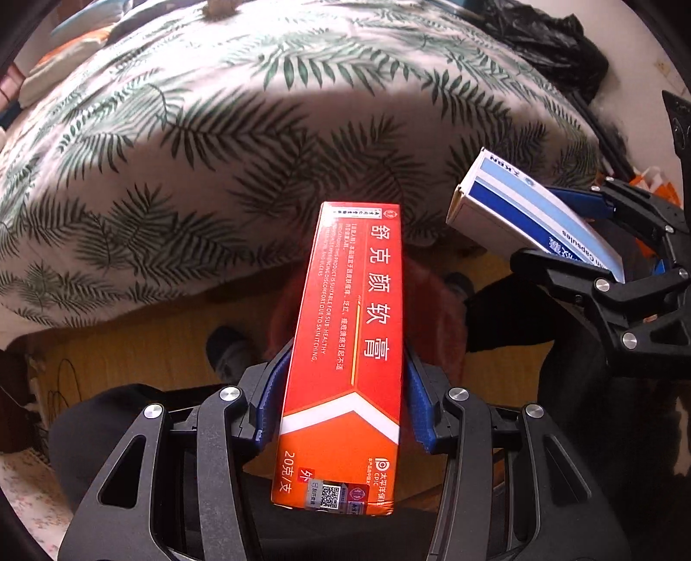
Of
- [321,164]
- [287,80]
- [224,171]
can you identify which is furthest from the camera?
[321,164]

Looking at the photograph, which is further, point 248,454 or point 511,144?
point 511,144

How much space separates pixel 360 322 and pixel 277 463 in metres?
0.06

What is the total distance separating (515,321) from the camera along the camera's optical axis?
37.8 cm

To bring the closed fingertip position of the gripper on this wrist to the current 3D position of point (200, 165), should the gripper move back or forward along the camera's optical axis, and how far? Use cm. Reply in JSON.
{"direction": "forward", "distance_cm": 4.0}

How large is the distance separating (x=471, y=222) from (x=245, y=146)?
0.538 feet

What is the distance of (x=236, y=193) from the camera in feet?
0.68

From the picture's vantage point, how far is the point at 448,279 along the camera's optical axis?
0.72 m

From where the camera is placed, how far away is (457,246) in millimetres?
760

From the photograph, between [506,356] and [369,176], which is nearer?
[369,176]

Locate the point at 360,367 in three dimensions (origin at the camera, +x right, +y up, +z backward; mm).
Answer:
(6, -30, -89)

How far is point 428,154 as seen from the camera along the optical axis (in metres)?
0.23

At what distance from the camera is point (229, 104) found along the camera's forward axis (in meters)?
0.15

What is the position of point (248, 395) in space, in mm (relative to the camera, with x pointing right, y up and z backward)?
(-32, -38, -79)

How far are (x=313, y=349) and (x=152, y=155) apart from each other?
186 mm

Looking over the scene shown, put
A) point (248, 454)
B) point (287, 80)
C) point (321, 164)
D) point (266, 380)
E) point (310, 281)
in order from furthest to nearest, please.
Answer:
point (321, 164), point (287, 80), point (310, 281), point (266, 380), point (248, 454)

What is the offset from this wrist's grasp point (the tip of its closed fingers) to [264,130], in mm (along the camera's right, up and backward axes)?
(-57, 144, -35)

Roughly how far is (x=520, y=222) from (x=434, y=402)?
0.09 meters

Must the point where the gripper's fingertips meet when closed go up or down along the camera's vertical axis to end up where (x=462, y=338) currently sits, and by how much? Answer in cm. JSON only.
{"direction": "down", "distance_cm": 5.5}

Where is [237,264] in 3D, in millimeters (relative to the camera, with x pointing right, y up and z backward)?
(-134, 21, -319)

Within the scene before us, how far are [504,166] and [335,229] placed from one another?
11.1cm

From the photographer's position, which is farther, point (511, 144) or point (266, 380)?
point (511, 144)

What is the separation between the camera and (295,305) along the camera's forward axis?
1.302ft

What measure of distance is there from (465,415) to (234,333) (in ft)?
2.05

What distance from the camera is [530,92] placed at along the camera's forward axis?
0.711 feet

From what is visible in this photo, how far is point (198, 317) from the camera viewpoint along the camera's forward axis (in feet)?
2.06

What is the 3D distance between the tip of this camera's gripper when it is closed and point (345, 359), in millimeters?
41
